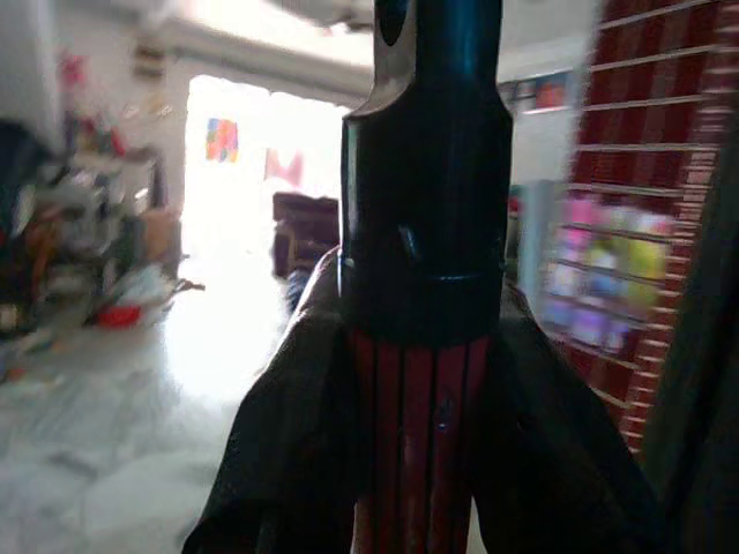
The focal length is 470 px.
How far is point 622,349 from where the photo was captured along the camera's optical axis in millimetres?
549

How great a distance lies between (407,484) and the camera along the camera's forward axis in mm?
70

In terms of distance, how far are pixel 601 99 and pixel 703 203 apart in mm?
171

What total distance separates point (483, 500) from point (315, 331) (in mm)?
35

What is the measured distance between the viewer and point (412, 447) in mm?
68

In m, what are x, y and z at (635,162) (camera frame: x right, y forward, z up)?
(0.300, 0.536, 0.131)

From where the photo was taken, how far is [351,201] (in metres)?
0.062

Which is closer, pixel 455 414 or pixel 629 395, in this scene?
pixel 455 414

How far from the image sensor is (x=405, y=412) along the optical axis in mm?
66

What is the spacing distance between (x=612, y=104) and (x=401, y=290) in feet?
1.977

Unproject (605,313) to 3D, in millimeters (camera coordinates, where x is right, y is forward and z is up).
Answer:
(279, 564, -45)

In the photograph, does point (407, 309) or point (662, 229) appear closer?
point (407, 309)

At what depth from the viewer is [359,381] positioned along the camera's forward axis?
0.221 ft

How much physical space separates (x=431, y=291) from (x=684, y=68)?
58.0 cm

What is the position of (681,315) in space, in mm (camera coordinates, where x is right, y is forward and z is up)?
(340, 515, -44)

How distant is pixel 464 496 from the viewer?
73 mm

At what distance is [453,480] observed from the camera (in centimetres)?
7.0

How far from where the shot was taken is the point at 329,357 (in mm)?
64

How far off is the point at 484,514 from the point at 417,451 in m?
0.013

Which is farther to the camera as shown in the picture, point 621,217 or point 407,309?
point 621,217

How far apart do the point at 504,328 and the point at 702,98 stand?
1.818 ft
